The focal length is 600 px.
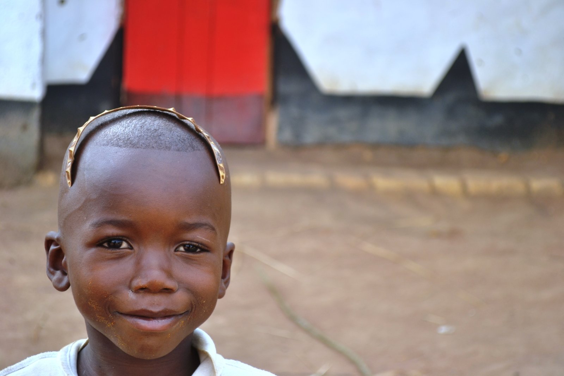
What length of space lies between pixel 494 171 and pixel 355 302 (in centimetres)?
259

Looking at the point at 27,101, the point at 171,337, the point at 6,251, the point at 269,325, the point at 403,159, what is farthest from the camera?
the point at 403,159

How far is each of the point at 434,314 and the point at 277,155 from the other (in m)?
2.82

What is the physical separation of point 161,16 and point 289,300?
11.6 feet

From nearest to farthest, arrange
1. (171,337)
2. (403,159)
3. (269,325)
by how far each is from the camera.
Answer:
(171,337) → (269,325) → (403,159)

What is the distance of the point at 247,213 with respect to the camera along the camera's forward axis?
15.4ft

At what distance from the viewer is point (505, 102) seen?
5598mm

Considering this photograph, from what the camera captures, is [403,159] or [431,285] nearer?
[431,285]

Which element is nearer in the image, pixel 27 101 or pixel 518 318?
pixel 518 318

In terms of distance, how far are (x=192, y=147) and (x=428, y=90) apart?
4.65 m

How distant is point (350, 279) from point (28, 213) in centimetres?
243

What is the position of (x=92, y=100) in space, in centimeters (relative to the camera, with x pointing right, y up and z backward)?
(-175, 81, -554)

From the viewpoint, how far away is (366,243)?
4.24 meters

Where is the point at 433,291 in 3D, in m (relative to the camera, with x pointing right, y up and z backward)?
(0.90, -0.61, -3.54)

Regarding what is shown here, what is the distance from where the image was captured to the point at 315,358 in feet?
9.12

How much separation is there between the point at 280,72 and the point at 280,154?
792 millimetres

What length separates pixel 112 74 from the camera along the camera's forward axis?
5.65m

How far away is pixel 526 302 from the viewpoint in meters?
3.36

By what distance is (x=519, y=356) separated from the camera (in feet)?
9.08

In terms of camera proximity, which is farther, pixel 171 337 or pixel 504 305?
pixel 504 305

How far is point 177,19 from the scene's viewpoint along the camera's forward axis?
580 centimetres

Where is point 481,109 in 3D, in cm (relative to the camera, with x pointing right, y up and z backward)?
(187, 74, -564)

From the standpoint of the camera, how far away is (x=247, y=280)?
364 cm
